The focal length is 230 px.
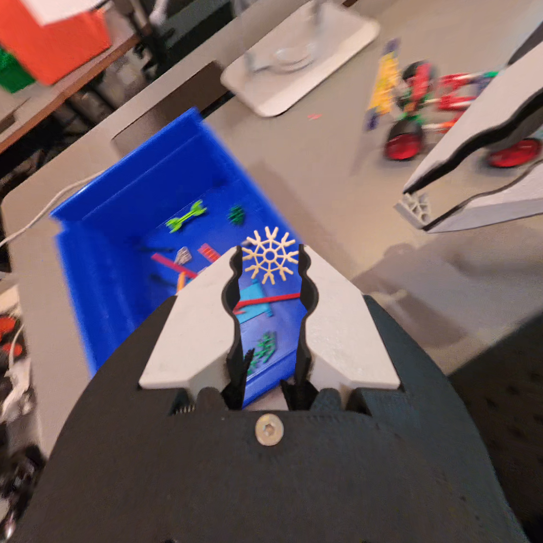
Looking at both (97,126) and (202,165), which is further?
(97,126)

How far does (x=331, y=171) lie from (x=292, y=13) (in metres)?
0.345

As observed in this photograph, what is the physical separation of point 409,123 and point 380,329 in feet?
0.927

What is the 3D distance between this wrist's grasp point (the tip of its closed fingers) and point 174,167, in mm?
228

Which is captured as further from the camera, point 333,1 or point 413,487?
point 333,1

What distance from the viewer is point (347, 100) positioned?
0.337 metres

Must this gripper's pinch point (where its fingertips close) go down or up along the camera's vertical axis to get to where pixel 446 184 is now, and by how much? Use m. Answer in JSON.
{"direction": "up", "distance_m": 0.088}

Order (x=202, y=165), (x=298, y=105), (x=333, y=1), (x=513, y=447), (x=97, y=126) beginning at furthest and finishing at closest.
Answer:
(x=97, y=126) → (x=333, y=1) → (x=298, y=105) → (x=202, y=165) → (x=513, y=447)

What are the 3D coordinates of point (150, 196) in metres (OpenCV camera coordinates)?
(-0.165, -0.102, 0.310)

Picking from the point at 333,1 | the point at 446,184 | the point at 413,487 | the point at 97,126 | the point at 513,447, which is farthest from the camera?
the point at 97,126

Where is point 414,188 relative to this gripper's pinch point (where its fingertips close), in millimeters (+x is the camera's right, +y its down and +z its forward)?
(86, -34, -15)

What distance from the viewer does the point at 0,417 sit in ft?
1.607

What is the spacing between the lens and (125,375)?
0.209 ft

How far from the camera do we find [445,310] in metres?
0.236

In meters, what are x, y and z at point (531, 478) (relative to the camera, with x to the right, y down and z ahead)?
(0.199, 0.159, 0.175)

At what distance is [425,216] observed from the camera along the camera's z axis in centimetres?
13.9

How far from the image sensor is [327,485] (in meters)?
0.042

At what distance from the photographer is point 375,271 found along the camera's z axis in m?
0.263

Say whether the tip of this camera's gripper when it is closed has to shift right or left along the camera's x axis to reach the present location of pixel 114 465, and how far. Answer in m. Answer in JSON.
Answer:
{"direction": "left", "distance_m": 0.030}

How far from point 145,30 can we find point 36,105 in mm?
689

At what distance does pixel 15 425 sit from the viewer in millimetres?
459

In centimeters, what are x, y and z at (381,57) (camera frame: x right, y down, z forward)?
(16.5, -32.1, 34.2)

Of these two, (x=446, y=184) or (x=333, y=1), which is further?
(x=333, y=1)

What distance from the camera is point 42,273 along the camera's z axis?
38.7 centimetres

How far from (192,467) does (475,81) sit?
1.273ft

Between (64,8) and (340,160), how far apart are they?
12.62 inches

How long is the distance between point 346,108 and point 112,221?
36.8 cm
